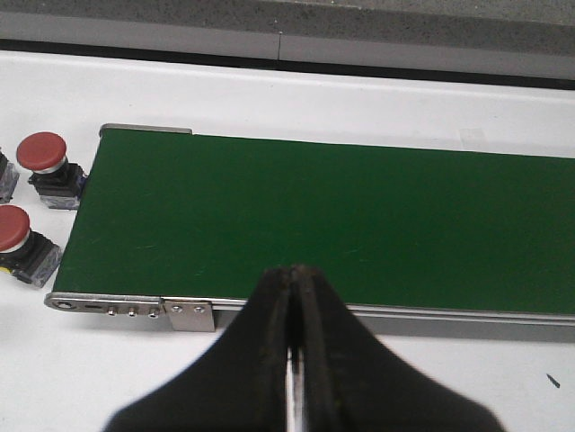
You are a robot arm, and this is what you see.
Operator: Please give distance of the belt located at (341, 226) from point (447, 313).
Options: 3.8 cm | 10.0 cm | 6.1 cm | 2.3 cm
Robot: 10.0 cm
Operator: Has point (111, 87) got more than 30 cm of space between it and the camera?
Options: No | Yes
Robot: Yes
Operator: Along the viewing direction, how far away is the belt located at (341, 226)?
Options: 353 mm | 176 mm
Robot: 353 mm
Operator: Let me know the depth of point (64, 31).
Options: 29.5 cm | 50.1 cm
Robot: 50.1 cm
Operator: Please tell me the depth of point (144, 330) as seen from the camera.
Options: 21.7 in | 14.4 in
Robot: 14.4 in
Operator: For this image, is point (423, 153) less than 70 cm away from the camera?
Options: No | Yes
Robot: Yes
